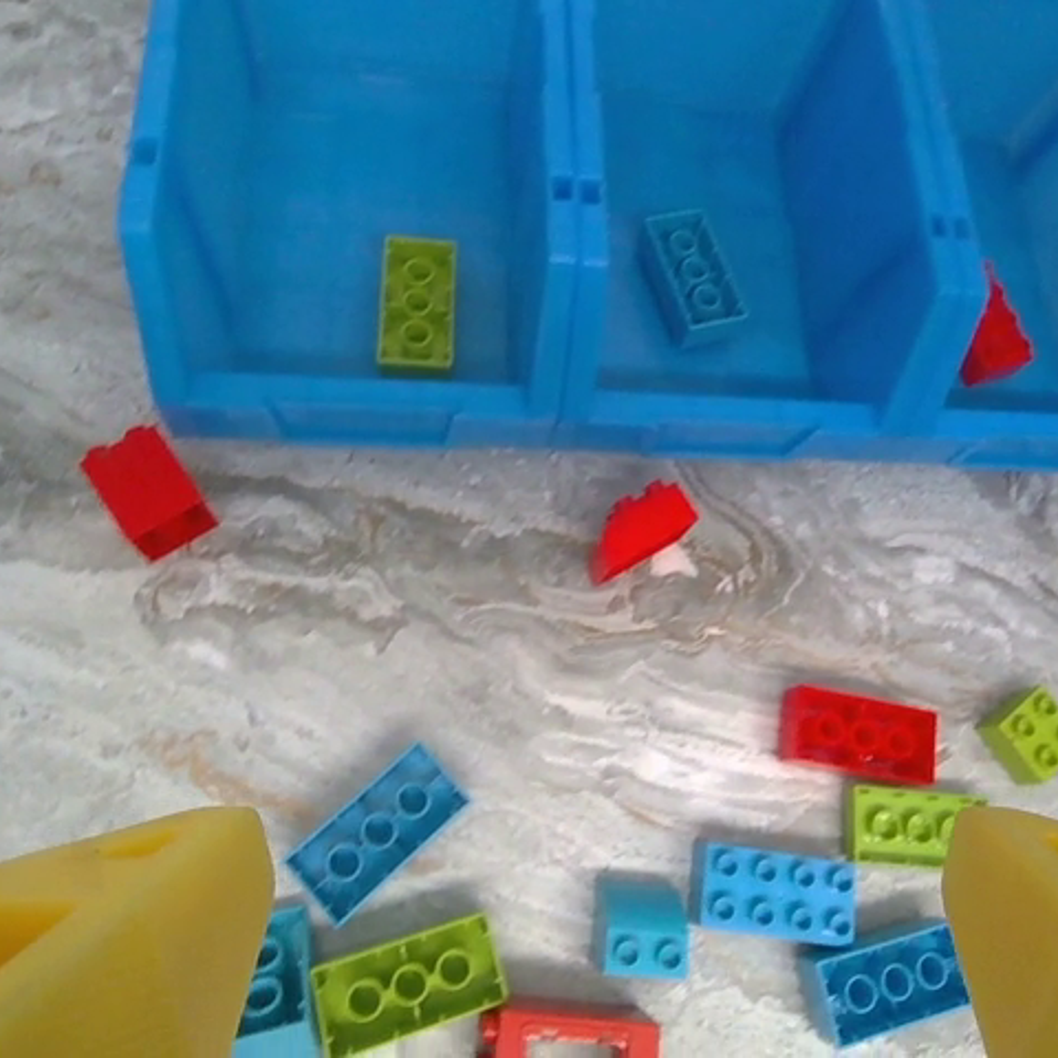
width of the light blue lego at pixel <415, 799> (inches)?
1.2 in
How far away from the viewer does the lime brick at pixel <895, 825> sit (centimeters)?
36.5 cm
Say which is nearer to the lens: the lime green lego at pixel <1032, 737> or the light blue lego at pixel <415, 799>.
the light blue lego
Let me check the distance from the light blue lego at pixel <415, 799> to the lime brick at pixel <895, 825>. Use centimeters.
20.1 cm
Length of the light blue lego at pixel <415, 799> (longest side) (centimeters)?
6.3 cm
